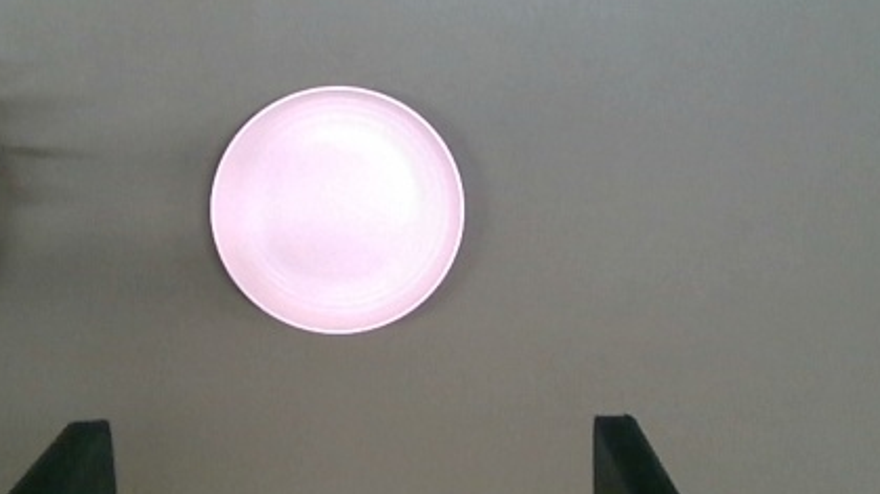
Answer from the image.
1. What's the minimum gripper opening that fits around the pink plate? Report lengths in cm. Just the number.
20.0
2. Find the depth of the pink plate. Report lengths in cm. Just the number.
65.2
